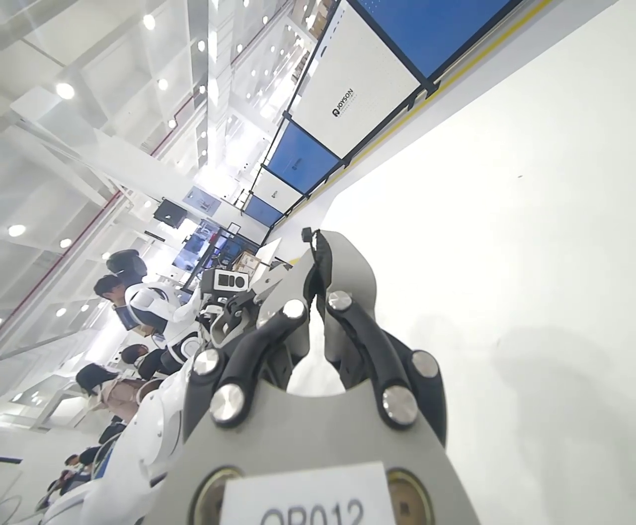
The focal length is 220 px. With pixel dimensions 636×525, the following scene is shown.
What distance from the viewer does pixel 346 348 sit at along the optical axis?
3.35 inches

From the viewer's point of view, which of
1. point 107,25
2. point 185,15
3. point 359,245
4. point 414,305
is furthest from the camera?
point 185,15

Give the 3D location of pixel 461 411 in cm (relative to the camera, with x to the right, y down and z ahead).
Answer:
(10.6, 13.6, 18.2)

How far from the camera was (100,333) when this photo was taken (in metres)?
4.42

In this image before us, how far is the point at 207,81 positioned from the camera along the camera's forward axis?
4.51m

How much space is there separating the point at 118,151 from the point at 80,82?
2.824 feet

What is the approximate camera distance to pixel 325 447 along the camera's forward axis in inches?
2.01

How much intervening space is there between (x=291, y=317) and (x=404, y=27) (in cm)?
217.1

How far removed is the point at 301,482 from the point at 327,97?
99.92 inches

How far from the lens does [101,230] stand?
13.290 feet

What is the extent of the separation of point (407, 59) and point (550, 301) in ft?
6.98

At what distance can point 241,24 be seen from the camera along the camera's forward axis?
430.2cm

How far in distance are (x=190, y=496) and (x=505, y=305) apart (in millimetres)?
237

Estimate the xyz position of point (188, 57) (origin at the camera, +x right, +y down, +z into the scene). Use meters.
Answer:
(-2.573, -3.348, 3.935)

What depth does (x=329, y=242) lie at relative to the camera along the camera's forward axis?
115 mm

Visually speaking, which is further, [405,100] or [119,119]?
[119,119]

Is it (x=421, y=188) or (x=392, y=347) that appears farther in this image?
(x=421, y=188)

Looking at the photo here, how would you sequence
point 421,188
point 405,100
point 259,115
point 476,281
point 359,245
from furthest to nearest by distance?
point 259,115 > point 405,100 > point 359,245 > point 421,188 > point 476,281

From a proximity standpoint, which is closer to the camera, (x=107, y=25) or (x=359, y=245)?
(x=359, y=245)

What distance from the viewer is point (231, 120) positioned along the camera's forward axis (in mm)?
5173

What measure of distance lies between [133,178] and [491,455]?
4.53 meters

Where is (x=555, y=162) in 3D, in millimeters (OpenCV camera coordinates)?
(224, -84, 222)

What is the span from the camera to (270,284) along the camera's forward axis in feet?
0.85
